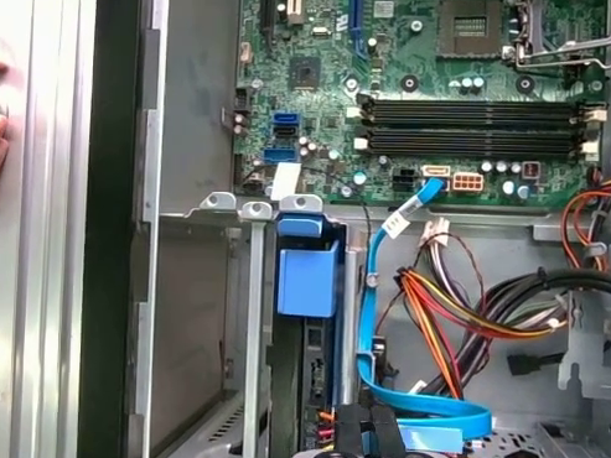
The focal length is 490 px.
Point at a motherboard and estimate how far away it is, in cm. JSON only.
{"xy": [398, 66], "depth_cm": 33.2}
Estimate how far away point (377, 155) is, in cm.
33.2
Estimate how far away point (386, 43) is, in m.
0.334
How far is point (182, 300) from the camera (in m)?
0.277
